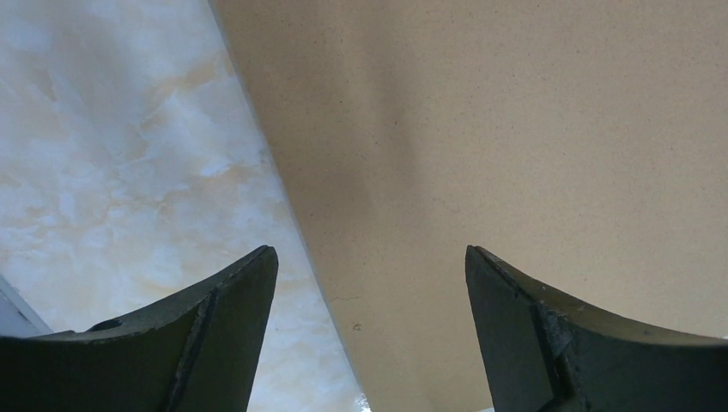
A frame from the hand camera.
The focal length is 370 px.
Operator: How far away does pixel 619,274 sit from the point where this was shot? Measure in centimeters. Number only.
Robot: 24.6
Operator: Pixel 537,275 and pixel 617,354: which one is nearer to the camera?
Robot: pixel 617,354
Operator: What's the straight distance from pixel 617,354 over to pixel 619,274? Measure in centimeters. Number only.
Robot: 22.8
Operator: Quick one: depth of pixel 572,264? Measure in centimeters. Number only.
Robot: 23.9
